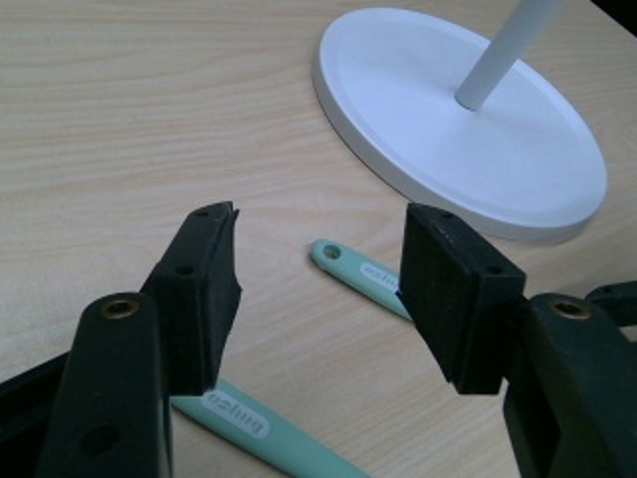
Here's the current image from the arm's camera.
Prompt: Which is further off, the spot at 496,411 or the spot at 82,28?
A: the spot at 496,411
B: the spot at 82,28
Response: B

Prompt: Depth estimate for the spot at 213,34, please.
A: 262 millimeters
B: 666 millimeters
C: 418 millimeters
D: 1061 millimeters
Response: A

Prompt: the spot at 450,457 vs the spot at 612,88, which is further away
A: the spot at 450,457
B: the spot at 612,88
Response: B

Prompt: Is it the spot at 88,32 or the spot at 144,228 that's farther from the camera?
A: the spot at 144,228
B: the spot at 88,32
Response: B

